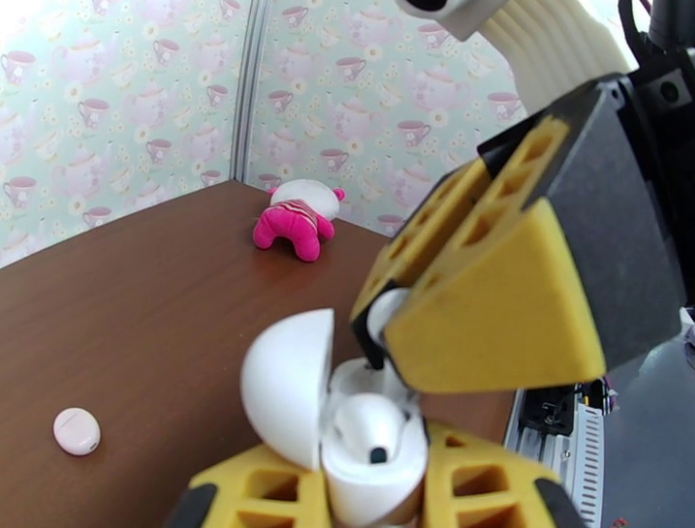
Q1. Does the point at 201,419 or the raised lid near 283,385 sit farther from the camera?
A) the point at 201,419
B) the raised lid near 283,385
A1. A) the point at 201,419

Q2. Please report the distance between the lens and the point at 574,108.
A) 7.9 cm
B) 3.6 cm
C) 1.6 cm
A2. A) 7.9 cm

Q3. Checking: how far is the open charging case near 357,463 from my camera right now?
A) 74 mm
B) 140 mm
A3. A) 74 mm

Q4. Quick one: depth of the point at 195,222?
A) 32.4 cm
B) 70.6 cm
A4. B) 70.6 cm

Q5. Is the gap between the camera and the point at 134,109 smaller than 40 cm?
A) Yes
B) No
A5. B) No

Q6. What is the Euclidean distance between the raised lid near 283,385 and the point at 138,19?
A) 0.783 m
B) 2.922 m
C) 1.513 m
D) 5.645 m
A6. A) 0.783 m

